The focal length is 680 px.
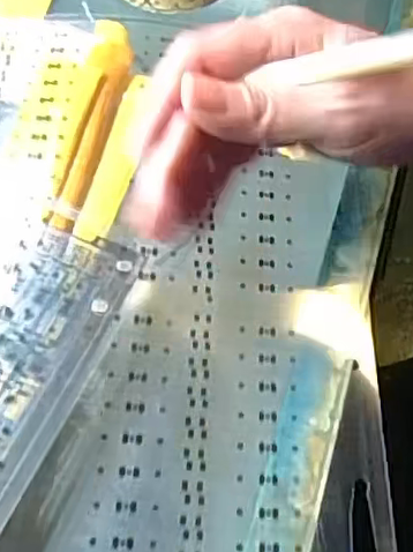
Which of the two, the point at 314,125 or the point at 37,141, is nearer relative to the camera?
the point at 314,125

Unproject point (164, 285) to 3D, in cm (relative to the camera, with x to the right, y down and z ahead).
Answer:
(-1.7, 0.3, 27.5)

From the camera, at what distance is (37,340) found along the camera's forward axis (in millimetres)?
260

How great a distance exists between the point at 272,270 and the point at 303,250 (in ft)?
0.058

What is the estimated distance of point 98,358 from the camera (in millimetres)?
259

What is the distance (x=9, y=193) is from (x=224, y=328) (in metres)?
0.107

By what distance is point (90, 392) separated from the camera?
0.832 feet

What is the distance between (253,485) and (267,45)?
156 mm

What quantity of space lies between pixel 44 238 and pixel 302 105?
0.120 metres

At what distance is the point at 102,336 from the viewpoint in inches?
10.35

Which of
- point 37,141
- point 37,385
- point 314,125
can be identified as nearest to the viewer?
point 314,125

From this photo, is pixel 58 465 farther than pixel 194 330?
No

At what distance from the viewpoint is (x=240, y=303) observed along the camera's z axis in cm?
27.8

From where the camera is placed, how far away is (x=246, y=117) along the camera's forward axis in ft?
0.727

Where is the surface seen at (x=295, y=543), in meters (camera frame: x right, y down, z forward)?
(0.031, 0.090, 0.246)

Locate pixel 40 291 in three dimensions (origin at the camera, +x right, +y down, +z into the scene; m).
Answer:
(-0.065, 0.005, 0.269)

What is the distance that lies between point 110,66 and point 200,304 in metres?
0.133

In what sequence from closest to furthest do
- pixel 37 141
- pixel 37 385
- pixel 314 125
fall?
pixel 314 125, pixel 37 385, pixel 37 141

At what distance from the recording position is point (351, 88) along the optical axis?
0.735 feet

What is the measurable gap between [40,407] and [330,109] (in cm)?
14.6

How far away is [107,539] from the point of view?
0.784 feet

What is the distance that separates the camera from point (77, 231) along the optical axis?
0.923 ft

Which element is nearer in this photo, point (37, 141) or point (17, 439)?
point (17, 439)
